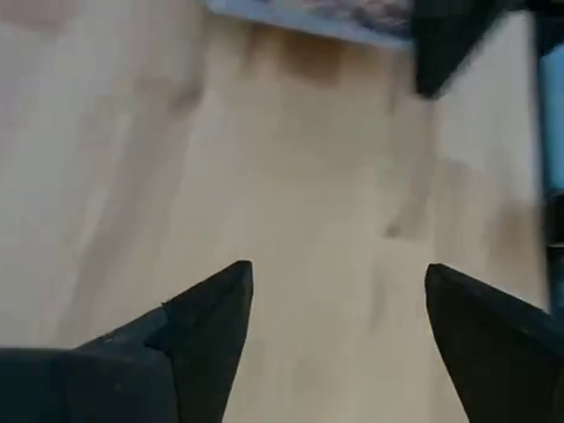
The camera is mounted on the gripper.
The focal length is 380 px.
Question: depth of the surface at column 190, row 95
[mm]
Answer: ~264 millimetres

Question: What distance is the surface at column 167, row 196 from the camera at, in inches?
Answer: ~9.4 inches

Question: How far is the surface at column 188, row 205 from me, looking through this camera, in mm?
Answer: ~240 millimetres

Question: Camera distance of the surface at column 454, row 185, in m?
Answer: ~0.289 metres

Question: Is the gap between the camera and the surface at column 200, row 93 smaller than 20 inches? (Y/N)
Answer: Y

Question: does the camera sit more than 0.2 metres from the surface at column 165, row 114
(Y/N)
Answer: Y

